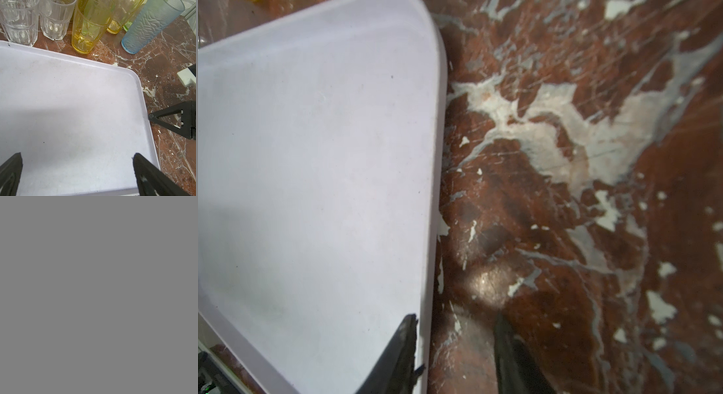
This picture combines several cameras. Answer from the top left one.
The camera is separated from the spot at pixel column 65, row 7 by 8.2 inches.
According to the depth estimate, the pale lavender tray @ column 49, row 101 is 8.4 inches from the camera.
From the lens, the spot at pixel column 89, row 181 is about 7.8 inches away.
